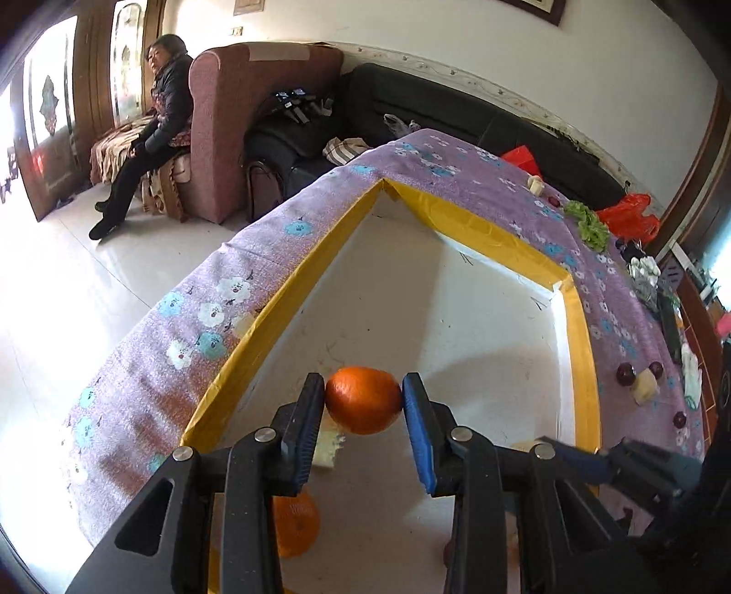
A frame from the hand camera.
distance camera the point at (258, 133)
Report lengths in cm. 99.3 centimeters
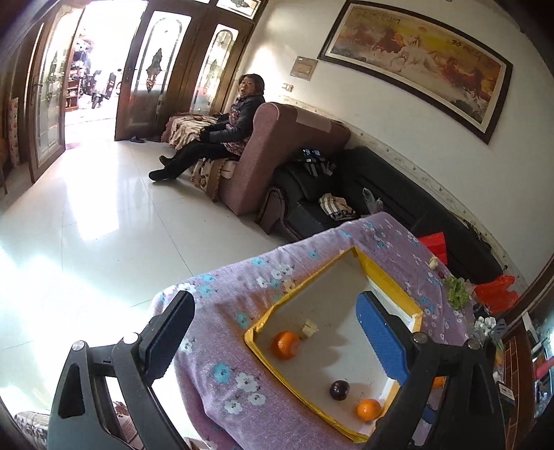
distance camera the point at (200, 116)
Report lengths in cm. 223.7 centimeters
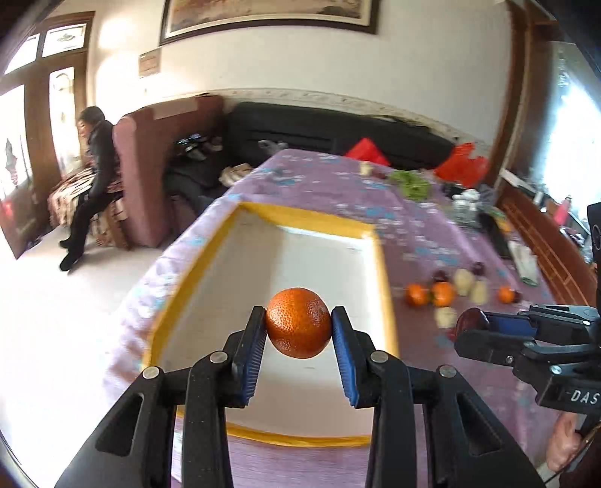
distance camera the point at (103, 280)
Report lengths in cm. 108.3 centimeters
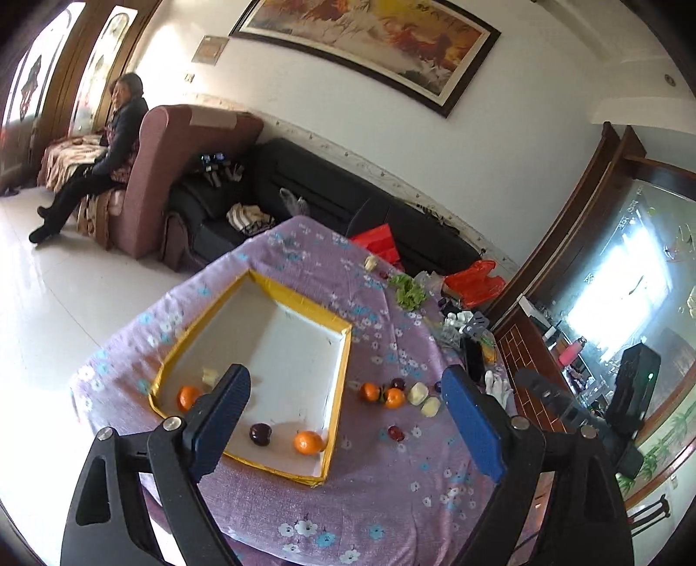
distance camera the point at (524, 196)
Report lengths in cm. 162.6 centimeters
